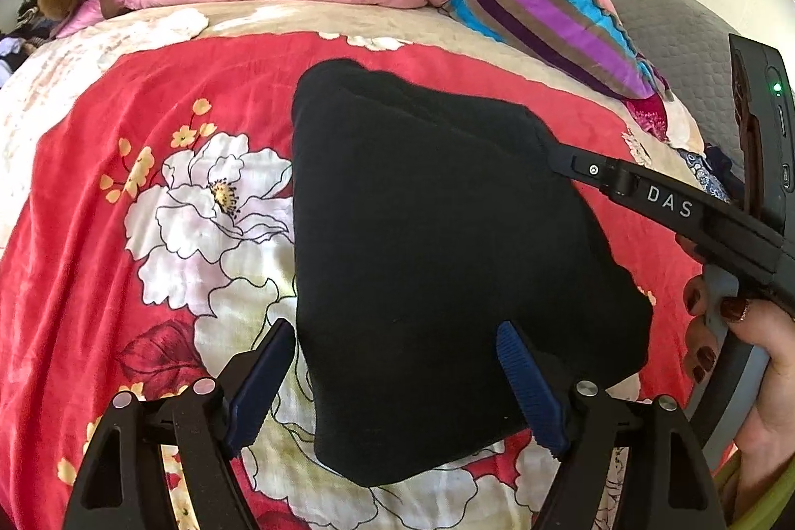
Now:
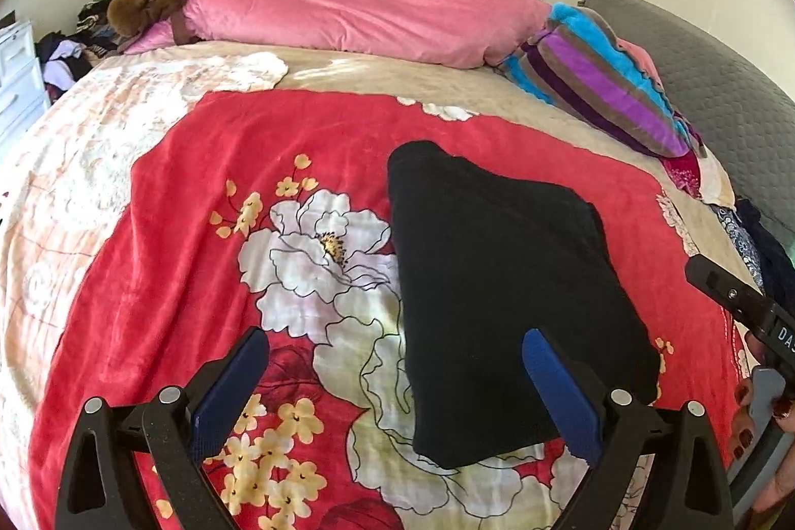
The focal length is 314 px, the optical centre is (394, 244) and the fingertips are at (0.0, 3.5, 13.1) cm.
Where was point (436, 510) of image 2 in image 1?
[364, 526]
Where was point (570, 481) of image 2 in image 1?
[541, 477]
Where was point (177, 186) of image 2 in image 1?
[74, 155]
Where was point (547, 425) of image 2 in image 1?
[515, 415]
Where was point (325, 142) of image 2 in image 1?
[229, 82]
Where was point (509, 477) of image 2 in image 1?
[458, 480]
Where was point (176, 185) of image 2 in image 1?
[73, 154]
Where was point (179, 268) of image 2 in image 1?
[67, 243]
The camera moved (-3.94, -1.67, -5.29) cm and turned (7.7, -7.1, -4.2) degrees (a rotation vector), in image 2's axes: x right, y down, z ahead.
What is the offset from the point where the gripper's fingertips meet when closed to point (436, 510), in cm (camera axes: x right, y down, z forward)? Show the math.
Match in image 1: (364, 526)
Lens distortion: significant, but it mostly cancels in the depth
Corrected for the turn = (364, 526) rotated by (-7.7, 7.1, 4.2) degrees = (376, 608)
Parallax in y = 608 - 510 = 98 px
Pixels from centre = 608 - 244 = 364 px
Depth = (focal length * move down - pixels from centre * move ahead) / parallax = (314 * (-1.67) - 364 * (-5.29)) / 98 = (-524.38 - (-1925.56)) / 98 = 1401.18 / 98 = 14.3 cm
Right of the camera ~ 2.7 cm
Down from the camera ~ 16.8 cm
From the fingertips = (right, down, depth) - fingertips = (2.7, 16.8, 14.3) - (0.0, 3.5, 13.1) = (2.7, 13.3, 1.2) cm
Between the fingers? no
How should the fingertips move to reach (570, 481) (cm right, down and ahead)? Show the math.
Match in image 1: (541, 477)
Lens distortion: too large to triangulate
Depth ~ 15.0 cm
Right of the camera ~ 12.7 cm
Down from the camera ~ 17.1 cm
From the fingertips = (right, down, depth) - fingertips = (12.7, 17.1, 15.0) - (0.0, 3.5, 13.1) = (12.7, 13.6, 1.9) cm
Between the fingers? no
